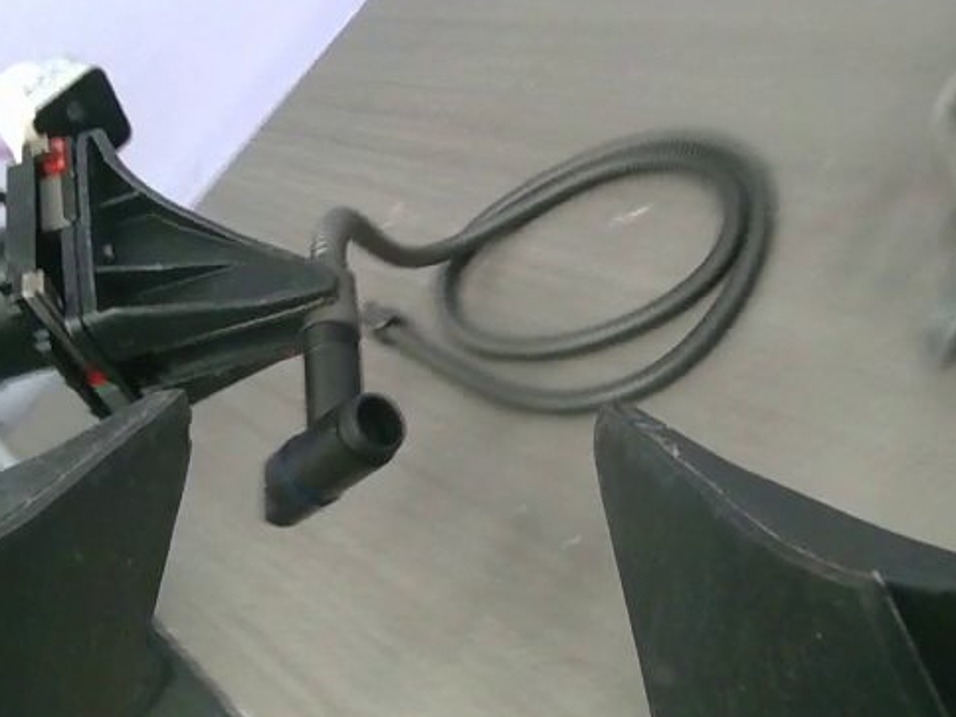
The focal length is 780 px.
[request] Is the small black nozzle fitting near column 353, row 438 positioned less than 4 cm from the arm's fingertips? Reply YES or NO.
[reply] NO
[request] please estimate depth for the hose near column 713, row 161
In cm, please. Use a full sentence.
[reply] The hose near column 713, row 161 lies at roughly 46 cm from the camera.
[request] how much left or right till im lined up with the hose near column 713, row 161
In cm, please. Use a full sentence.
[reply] The lateral move that lines the hand up with the hose near column 713, row 161 is 19 cm right.
